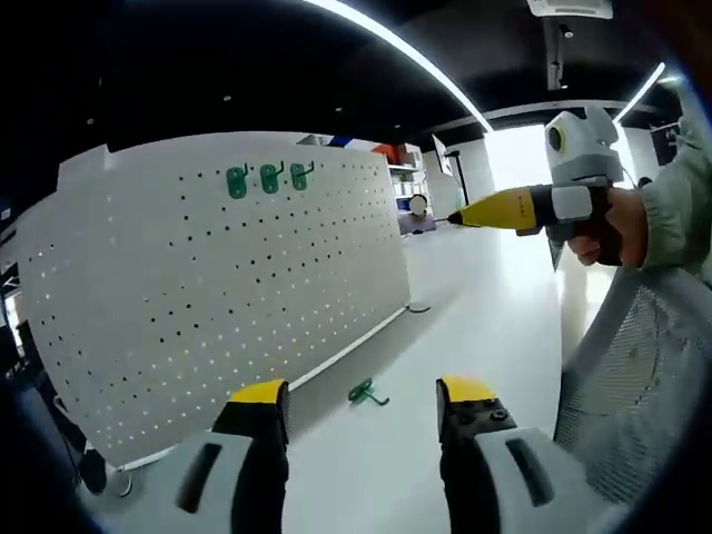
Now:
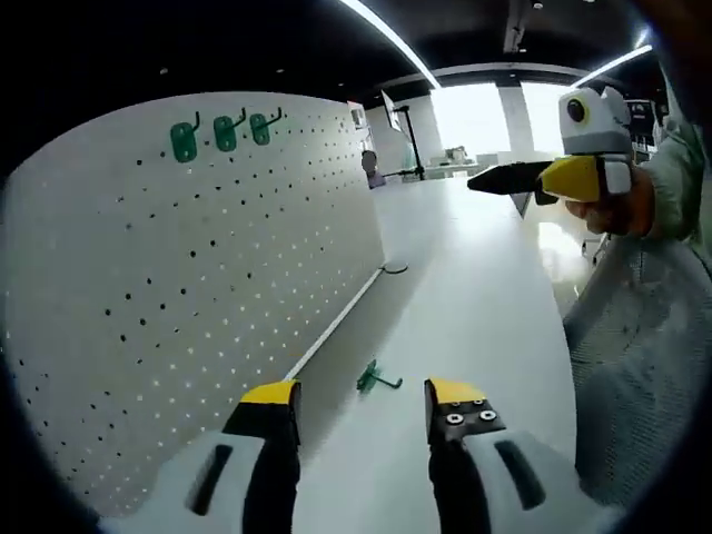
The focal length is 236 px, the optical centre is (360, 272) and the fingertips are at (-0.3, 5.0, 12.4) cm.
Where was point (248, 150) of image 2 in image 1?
[288, 193]
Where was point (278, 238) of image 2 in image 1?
[307, 267]
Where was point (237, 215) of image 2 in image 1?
[274, 244]
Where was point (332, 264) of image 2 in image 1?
[354, 294]
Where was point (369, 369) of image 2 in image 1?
[364, 384]
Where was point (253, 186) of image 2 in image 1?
[289, 222]
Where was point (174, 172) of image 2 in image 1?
[226, 205]
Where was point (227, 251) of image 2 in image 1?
[262, 273]
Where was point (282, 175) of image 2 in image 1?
[315, 215]
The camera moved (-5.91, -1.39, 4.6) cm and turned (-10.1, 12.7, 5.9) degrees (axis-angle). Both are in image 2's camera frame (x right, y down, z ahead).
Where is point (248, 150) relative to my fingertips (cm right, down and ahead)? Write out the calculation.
Match in image 1: (288, 193)
Lens distortion: too large to triangulate
Estimated depth ≈ 22.0 cm
Right of the camera ≈ -12.7 cm
Down from the camera ≈ -13.8 cm
From the fingertips = (right, down, depth) − fingertips = (-12.7, -13.8, 22.0) − (-0.3, 5.0, 12.4) = (-12.4, -18.8, 9.6) cm
If I closed now, would that point be between the fingertips? no
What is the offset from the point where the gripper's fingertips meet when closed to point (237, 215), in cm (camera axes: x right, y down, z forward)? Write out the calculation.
Match in image 1: (274, 244)
Lens distortion: too large to triangulate
Estimated depth ≈ 22.0 cm
Right of the camera ≈ -13.0 cm
Down from the camera ≈ -6.0 cm
From the fingertips = (right, down, depth) − fingertips = (-13.0, -6.0, 22.0) − (-0.3, 5.0, 12.4) = (-12.7, -11.0, 9.6) cm
If I closed now, would that point be between the fingertips? no
